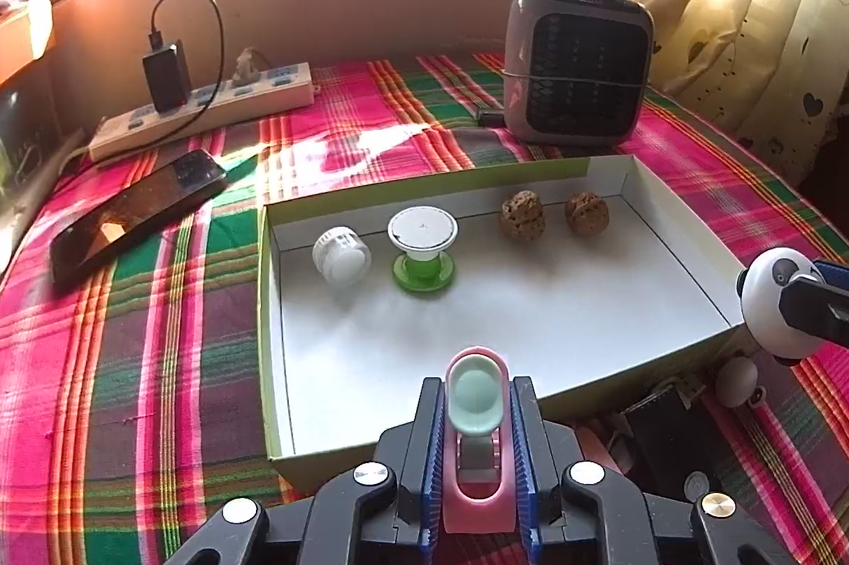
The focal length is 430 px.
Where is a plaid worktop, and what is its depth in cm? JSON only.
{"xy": [126, 365], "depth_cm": 17.2}
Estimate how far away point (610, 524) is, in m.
0.063
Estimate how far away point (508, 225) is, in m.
0.239
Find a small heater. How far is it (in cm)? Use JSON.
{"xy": [577, 68], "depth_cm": 28.9}
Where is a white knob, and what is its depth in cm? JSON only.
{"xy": [343, 257], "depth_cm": 20.4}
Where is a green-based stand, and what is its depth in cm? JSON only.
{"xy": [423, 253], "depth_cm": 19.9}
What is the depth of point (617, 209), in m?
0.285
